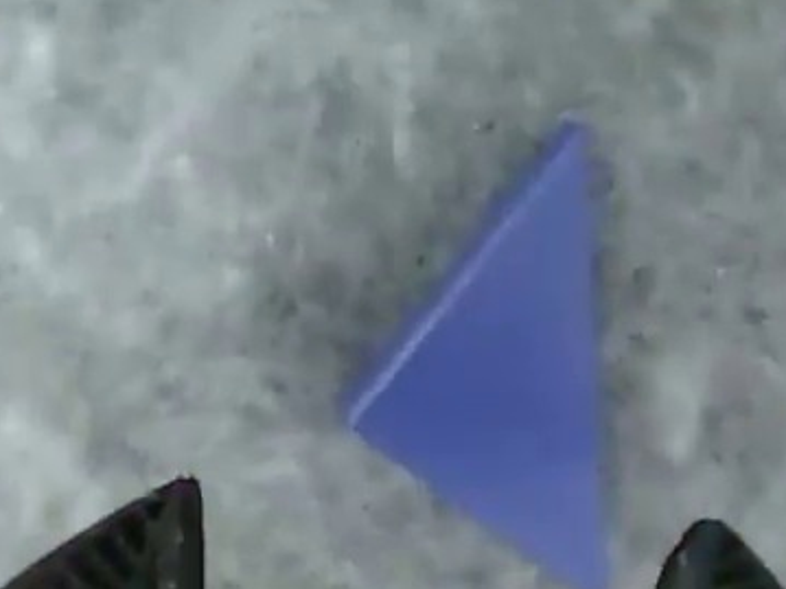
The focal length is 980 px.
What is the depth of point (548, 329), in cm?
12.9
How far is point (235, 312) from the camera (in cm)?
13.7
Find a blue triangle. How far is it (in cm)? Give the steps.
Location: (480, 399)
Edge pixels: (371, 370), (596, 360)
Apparent size = √((596 − 371)² + (370 − 360)²) = 225 px
Actual size ≈ 3.0 cm
Distance from the camera = focal length × actual size ÷ apparent size = 980 × 3.0 ÷ 225 = 13.1 cm
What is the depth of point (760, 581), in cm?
10.5
